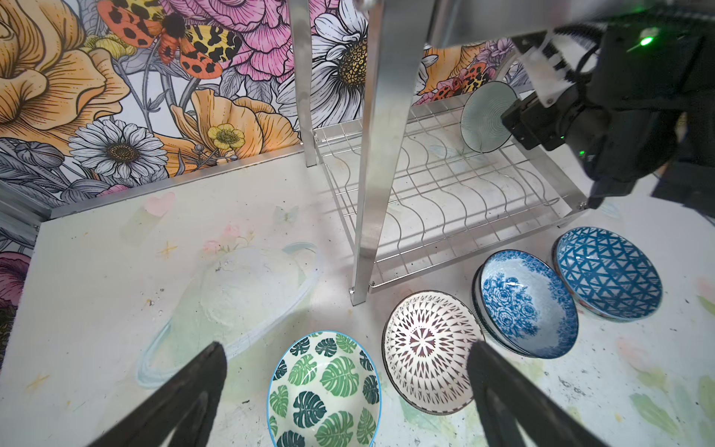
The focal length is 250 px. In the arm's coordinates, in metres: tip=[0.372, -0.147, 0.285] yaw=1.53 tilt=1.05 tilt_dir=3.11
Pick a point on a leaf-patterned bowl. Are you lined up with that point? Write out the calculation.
Leaf-patterned bowl: pixel (325, 390)
Spot straight below the gripper: (346, 382)
Offset right in the image ≈ -0.026 m
Offset up in the image ≈ -0.008 m
Image right, in the arm's axes = (cos(yaw), sin(yaw)) = (cos(1.53), sin(1.53)) = (0.041, 0.999)
Image up, in the arm's axes = (-sin(yaw), cos(yaw)) = (-0.999, 0.041)
Move = offset right · image right + offset up · image up = -0.026 · (0.041, 0.999) + (-0.008) · (-0.999, 0.041) = (0.007, -0.026) m
Target = tip + move = (0.372, -0.147) + (0.007, -0.026) = (0.379, -0.173) m
Length of the move = √(0.007² + (-0.026)²) = 0.027 m
Lined up (within 0.02 m)? 0.027 ≥ 0.02, so no
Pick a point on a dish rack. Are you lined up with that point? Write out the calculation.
Dish rack: pixel (445, 201)
Spot straight below the gripper: (346, 382)
Offset right in the image ≈ 0.182 m
Offset up in the image ≈ 0.263 m
Image right, in the arm's axes = (cos(yaw), sin(yaw)) = (cos(1.53), sin(1.53)) = (0.041, 0.999)
Image up, in the arm's axes = (-sin(yaw), cos(yaw)) = (-0.999, 0.041)
Move = offset right · image right + offset up · image up = 0.182 · (0.041, 0.999) + 0.263 · (-0.999, 0.041) = (-0.255, 0.193) m
Target = tip + move = (0.372, -0.147) + (-0.255, 0.193) = (0.117, 0.046) m
Length of the move = √((-0.255)² + 0.193²) = 0.320 m
Lined up (within 0.02 m)? 0.320 ≥ 0.02, so no
